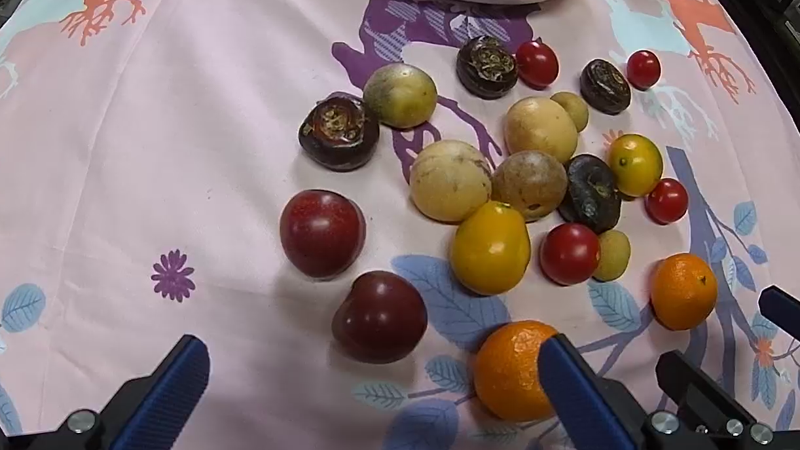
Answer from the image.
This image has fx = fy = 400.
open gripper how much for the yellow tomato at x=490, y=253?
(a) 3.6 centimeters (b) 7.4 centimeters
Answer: a
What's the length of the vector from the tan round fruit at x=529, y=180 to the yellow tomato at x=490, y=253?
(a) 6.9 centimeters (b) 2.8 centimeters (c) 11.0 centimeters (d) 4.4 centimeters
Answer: d
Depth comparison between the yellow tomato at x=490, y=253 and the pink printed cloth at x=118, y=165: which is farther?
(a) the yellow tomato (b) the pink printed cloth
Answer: b
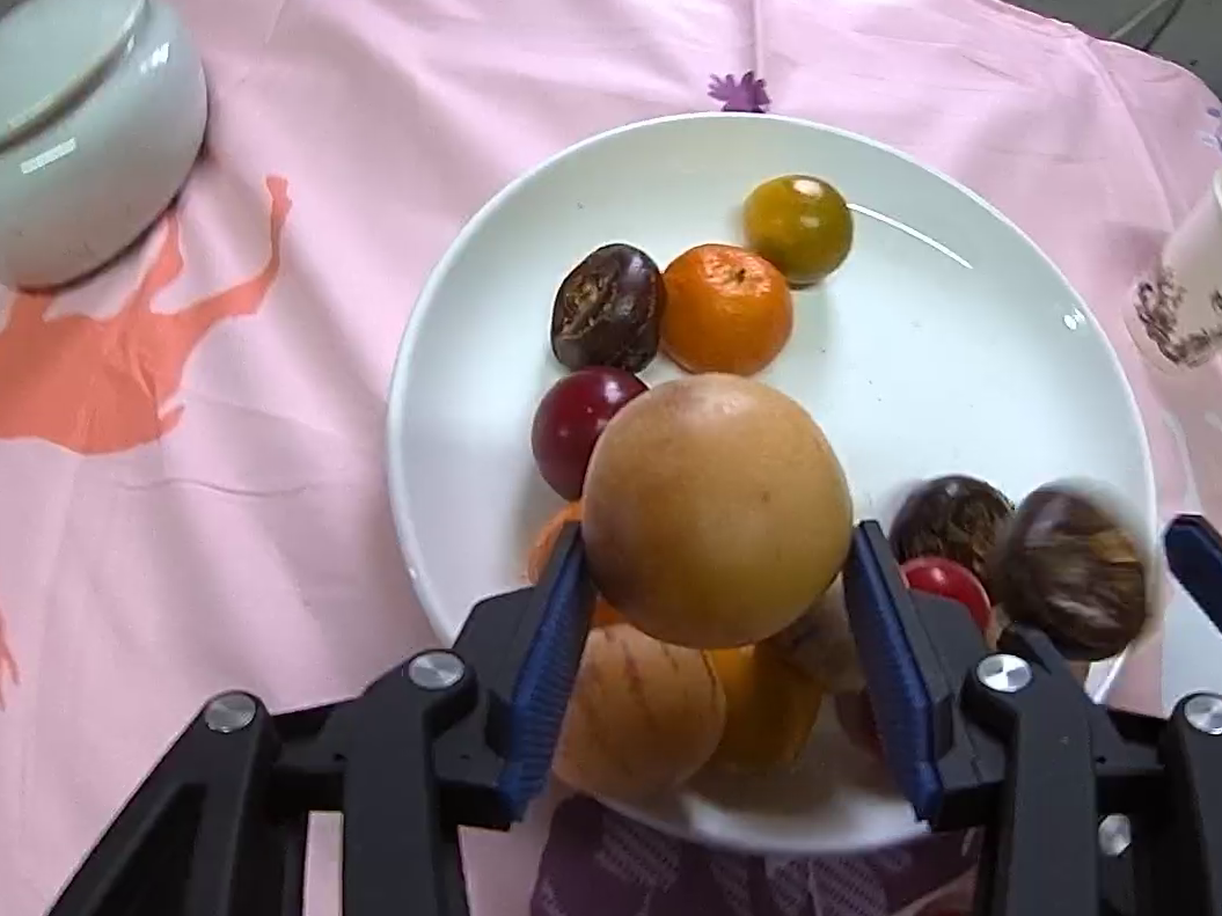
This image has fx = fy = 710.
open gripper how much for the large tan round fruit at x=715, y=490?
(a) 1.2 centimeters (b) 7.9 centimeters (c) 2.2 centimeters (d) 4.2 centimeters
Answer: d
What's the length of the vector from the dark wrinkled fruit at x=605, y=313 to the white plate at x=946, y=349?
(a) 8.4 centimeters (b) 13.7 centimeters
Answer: b
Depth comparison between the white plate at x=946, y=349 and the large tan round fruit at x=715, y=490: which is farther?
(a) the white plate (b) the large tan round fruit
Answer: a
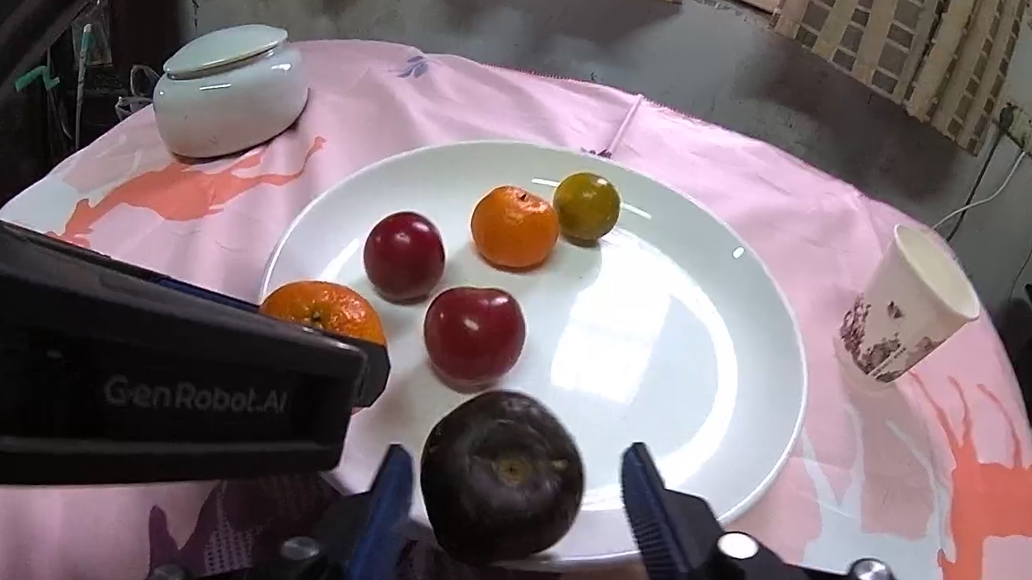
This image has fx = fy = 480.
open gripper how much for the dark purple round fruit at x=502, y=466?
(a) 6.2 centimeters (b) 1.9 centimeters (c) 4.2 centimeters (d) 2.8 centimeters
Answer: c
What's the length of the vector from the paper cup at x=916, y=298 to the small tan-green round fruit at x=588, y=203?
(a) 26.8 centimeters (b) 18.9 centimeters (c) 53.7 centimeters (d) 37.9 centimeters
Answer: b
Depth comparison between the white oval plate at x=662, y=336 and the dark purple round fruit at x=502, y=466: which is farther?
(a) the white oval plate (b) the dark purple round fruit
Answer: a
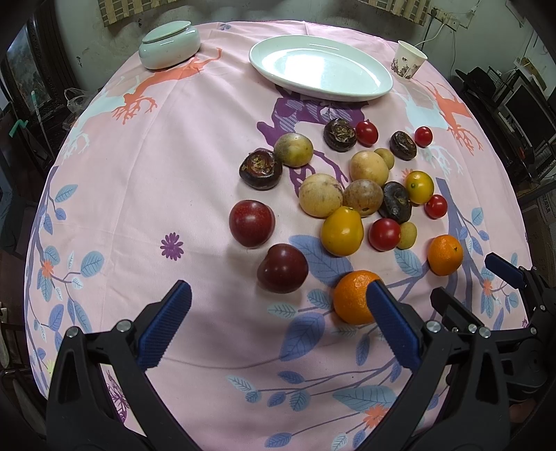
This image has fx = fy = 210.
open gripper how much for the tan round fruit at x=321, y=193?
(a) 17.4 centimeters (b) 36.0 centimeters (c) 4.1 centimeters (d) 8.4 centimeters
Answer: c
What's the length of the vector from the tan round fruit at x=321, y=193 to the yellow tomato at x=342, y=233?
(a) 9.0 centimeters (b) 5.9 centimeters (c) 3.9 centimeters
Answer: c
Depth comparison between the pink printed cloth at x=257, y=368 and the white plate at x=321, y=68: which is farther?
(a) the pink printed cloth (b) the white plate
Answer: b
